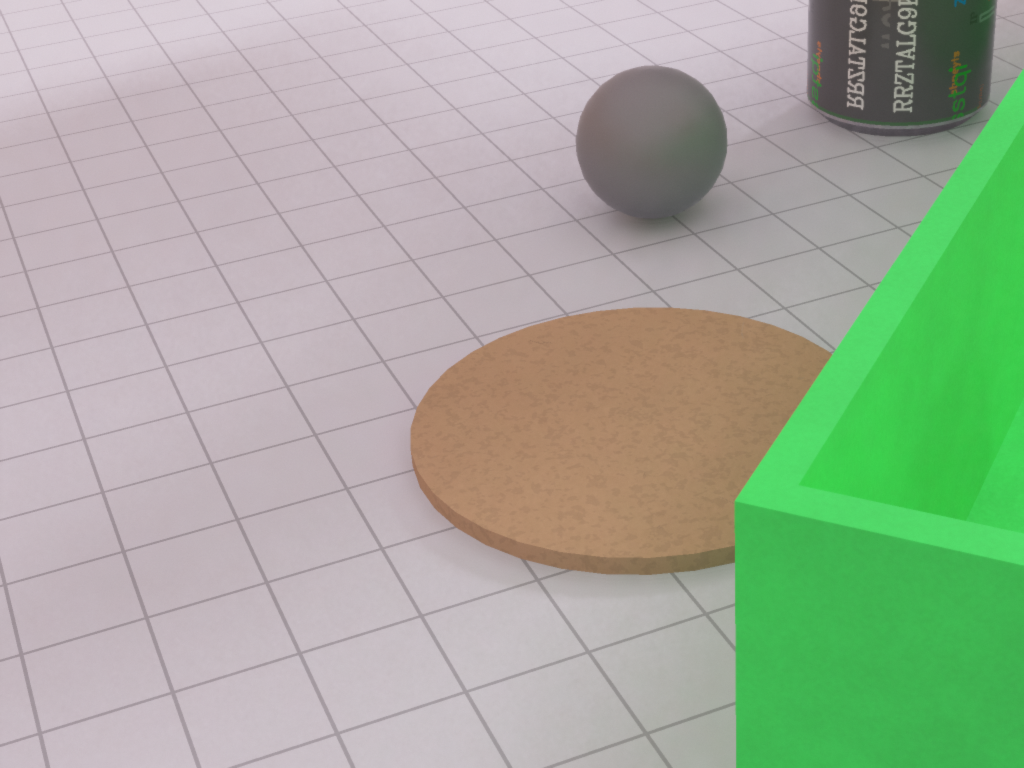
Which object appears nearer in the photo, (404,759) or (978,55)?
(404,759)

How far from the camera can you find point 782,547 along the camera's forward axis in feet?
0.675

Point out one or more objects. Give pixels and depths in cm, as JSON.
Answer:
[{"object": "ball", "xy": [651, 141], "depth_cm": 42.2}]

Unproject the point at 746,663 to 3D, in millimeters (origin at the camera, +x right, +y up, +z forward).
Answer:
(30, -36, 218)

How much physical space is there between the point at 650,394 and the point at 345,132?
190 millimetres

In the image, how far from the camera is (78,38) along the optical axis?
0.613 metres

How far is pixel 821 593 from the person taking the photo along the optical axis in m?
0.206

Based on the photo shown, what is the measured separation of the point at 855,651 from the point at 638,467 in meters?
0.134

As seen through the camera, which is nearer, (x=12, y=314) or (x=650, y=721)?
(x=650, y=721)

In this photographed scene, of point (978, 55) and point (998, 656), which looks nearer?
point (998, 656)

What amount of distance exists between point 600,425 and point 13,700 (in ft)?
0.427

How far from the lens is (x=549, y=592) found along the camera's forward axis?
0.314 metres

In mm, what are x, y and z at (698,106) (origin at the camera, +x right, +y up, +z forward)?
(47, 70, 427)

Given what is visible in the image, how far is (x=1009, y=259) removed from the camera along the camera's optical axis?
30.9cm

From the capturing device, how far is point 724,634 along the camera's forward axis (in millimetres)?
300

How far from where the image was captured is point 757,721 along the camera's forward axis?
0.728 ft

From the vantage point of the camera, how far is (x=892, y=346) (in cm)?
23.9

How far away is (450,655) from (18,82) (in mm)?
353
